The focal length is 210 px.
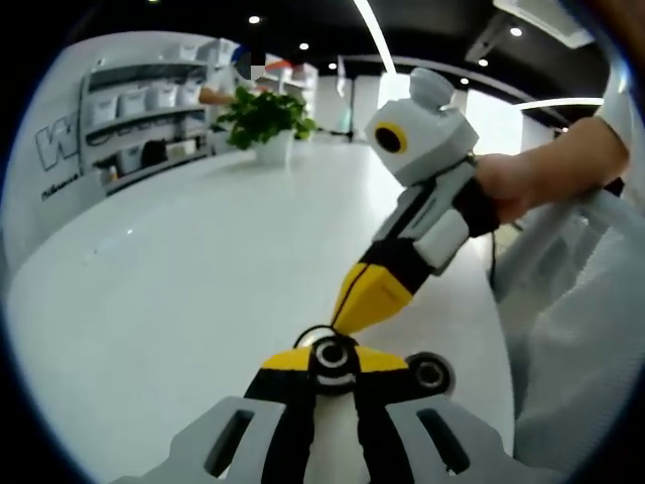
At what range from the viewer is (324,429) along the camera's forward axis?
0.305 feet

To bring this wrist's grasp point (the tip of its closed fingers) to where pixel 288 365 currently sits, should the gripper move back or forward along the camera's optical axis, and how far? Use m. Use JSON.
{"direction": "back", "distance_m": 0.032}

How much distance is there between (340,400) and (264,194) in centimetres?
41.2

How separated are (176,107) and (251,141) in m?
1.670

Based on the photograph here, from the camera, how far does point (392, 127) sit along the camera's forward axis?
5.08 inches

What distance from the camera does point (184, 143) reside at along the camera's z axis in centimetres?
178.9

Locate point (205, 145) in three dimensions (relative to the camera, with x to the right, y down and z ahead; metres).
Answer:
(-1.630, -1.351, 2.239)

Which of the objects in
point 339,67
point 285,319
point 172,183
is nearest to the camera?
point 285,319

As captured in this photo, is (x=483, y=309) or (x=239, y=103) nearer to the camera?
(x=483, y=309)

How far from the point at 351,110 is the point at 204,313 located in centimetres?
215.3

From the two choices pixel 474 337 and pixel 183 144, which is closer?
pixel 474 337

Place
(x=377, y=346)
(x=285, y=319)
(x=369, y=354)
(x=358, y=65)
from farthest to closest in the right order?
(x=358, y=65), (x=285, y=319), (x=377, y=346), (x=369, y=354)

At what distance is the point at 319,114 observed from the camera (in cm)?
443.2

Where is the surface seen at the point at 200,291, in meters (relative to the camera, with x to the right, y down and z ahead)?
(-0.127, 0.042, 0.181)

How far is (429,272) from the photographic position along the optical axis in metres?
0.113

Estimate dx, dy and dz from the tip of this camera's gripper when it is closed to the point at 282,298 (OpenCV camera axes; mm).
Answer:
(-45, -14, 70)

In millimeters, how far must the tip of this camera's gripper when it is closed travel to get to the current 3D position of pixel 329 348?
12

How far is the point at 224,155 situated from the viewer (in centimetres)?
103.3

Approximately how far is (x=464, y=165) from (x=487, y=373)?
0.159 m

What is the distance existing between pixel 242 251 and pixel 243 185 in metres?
0.321

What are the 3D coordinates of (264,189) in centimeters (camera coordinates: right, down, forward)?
(-14.9, -13.7, 46.4)

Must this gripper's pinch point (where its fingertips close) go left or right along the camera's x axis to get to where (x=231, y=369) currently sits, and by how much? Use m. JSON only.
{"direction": "left", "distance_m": 0.072}

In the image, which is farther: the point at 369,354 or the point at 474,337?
the point at 474,337

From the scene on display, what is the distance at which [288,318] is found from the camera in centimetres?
16.7

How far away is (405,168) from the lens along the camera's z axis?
15.0 cm

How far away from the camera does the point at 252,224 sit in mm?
308

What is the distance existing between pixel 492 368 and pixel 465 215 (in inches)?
5.10
